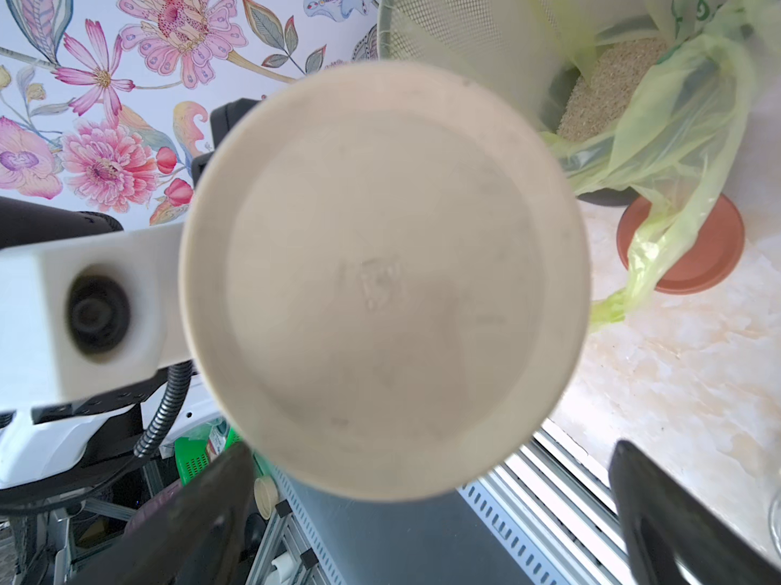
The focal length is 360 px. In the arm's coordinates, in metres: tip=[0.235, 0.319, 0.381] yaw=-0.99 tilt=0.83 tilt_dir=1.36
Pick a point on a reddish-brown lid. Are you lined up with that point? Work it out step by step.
Reddish-brown lid: pixel (708, 261)
Spot straight below the gripper: (643, 341)
Error right in the picture ≈ 0.060 m
Error up in the picture ≈ 0.068 m
Picture right, in the arm's axes = (cos(yaw), sin(yaw)) = (cos(-0.99), sin(-0.99)) = (0.549, -0.836)
Picture up, in the arm's axes = (-sin(yaw), cos(yaw)) = (0.836, 0.549)
Move = error right · picture right + error up · picture up = 0.060 · (0.549, -0.836) + 0.068 · (0.836, 0.549) = (0.090, -0.013) m
Goal = tip + move = (0.235, 0.319) + (0.090, -0.013) = (0.325, 0.306) m
Length of the move = √(0.090² + (-0.013)²) = 0.091 m
Lined up (within 0.02 m)? 0.091 ≥ 0.02, so no
